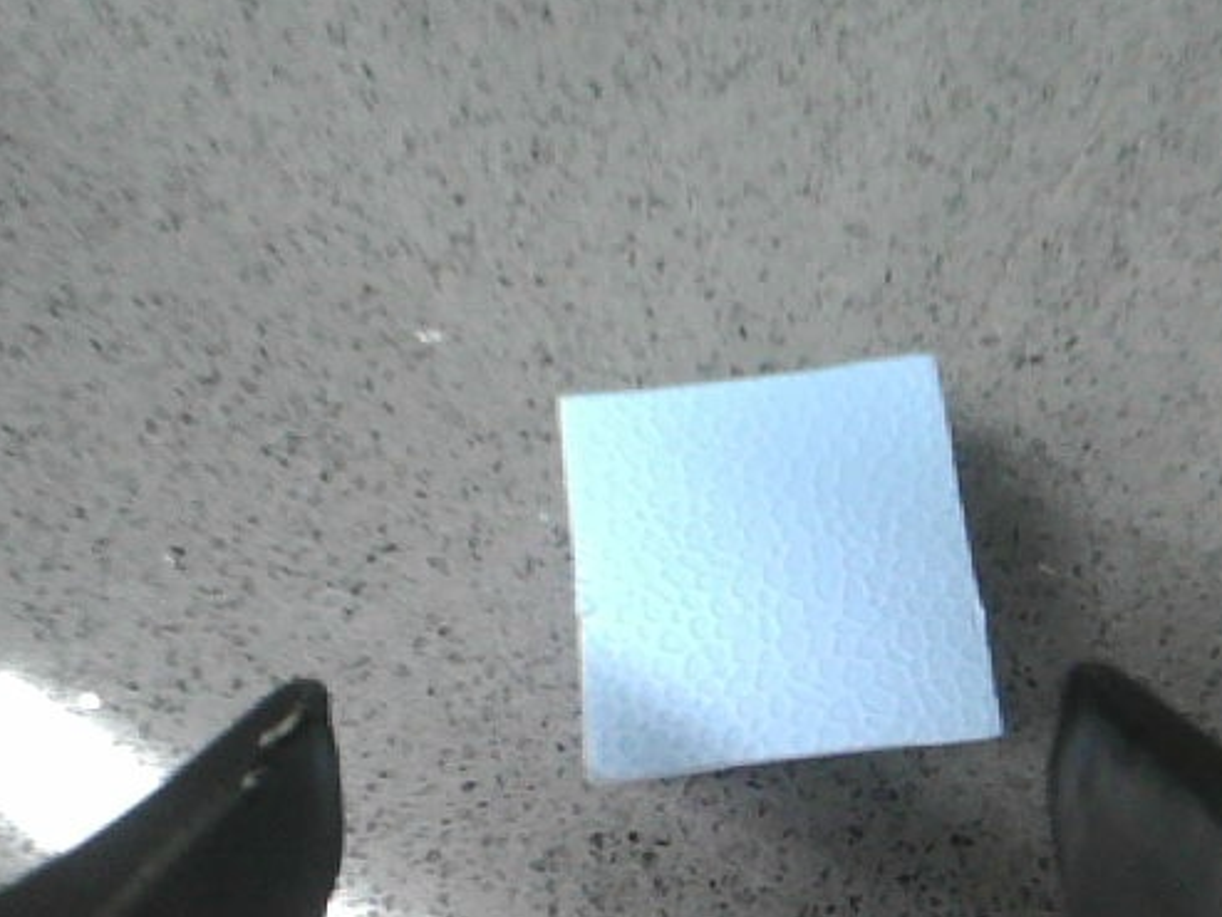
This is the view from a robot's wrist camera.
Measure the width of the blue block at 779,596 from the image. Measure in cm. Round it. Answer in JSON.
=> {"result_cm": 6}
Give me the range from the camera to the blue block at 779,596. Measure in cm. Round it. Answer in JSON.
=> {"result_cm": 18}
